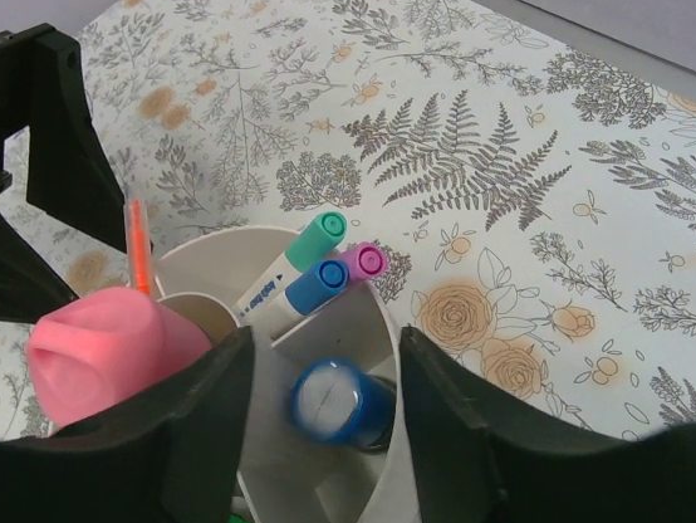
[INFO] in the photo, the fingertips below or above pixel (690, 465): Above
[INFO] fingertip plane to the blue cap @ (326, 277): 0.8 in
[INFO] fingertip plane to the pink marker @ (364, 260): 0.9 in
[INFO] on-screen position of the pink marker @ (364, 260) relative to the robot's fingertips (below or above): Above
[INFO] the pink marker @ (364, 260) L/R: Right
